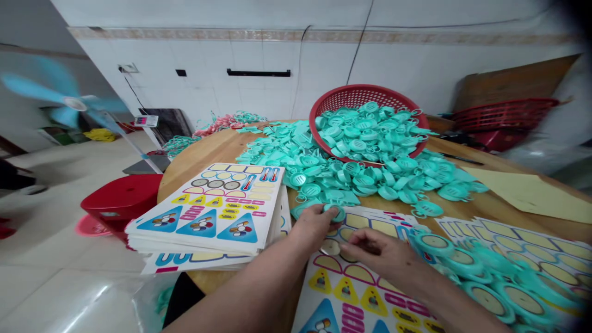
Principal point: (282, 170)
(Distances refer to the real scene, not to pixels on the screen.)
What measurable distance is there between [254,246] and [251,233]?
24 millimetres

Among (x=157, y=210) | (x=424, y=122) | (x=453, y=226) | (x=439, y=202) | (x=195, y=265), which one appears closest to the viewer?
(x=195, y=265)

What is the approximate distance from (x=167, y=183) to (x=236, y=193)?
0.245 m

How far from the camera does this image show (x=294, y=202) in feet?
1.187

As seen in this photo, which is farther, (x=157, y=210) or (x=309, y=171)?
(x=309, y=171)

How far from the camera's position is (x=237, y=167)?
1.332ft

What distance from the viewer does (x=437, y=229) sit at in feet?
1.001

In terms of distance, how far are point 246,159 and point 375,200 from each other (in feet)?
1.411

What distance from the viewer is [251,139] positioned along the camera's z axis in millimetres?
730

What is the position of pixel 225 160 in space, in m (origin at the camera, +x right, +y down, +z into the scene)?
(-0.205, -0.049, 0.523)

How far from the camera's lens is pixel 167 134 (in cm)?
164.2

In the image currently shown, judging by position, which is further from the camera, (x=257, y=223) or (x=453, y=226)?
(x=453, y=226)

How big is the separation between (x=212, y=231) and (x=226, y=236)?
0.025 metres

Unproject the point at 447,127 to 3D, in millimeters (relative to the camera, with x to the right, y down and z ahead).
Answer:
(1533, -535, 1345)

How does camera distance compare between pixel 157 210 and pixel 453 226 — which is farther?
pixel 453 226

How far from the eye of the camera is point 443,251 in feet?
0.787

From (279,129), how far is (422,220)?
0.694 meters

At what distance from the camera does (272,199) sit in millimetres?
295

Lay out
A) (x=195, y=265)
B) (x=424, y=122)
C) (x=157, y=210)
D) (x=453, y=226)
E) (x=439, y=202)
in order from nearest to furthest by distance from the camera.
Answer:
1. (x=195, y=265)
2. (x=157, y=210)
3. (x=453, y=226)
4. (x=439, y=202)
5. (x=424, y=122)

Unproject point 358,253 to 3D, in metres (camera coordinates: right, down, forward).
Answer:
(0.105, 0.153, 0.200)

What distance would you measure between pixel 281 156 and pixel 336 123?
223 mm

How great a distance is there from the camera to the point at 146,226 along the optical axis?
9.10 inches

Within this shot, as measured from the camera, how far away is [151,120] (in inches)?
56.50
